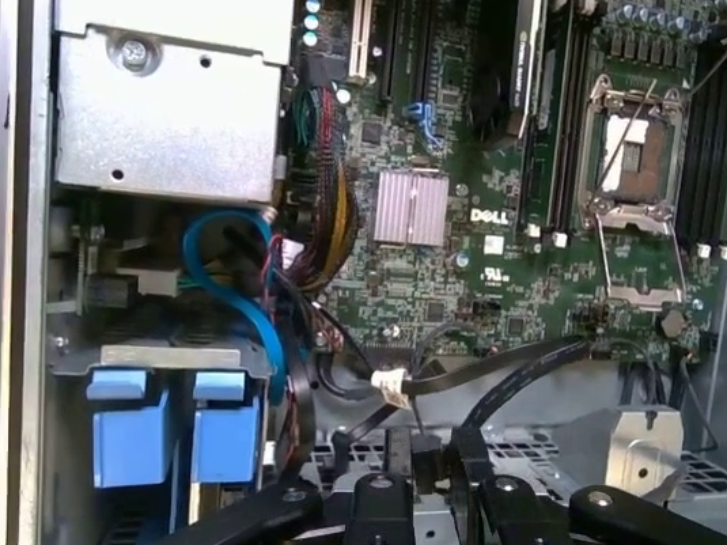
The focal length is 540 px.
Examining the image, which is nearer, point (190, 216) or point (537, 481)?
point (190, 216)

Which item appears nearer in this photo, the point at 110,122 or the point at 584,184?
the point at 110,122

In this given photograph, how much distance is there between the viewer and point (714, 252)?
365mm

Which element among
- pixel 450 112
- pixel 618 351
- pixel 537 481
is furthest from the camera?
pixel 618 351

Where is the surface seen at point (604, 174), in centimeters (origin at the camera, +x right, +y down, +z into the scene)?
(15.2, -6.2, 33.2)

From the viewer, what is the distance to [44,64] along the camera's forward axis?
153 mm

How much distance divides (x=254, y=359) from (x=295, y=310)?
0.055m

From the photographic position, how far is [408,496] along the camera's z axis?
110 millimetres

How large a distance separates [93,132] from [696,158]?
378 millimetres

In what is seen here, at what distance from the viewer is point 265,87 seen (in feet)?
0.556

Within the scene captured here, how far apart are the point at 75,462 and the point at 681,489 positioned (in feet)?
1.071

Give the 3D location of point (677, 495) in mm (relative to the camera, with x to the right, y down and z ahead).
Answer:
(187, 133, 306)

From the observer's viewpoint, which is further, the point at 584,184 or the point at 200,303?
the point at 584,184

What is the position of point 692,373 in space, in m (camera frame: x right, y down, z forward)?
(0.248, 0.076, 0.389)

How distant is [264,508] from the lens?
0.347 ft

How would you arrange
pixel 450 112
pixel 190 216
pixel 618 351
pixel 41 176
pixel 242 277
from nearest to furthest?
pixel 41 176 → pixel 190 216 → pixel 242 277 → pixel 450 112 → pixel 618 351

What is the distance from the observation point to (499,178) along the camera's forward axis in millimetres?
341

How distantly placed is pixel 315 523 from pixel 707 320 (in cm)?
38.5

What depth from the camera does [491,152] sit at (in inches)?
13.30

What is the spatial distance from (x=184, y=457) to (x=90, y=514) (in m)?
0.063

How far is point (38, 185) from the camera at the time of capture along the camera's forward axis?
0.156 metres

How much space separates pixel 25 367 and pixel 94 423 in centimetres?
2.9

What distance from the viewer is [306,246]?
265 mm
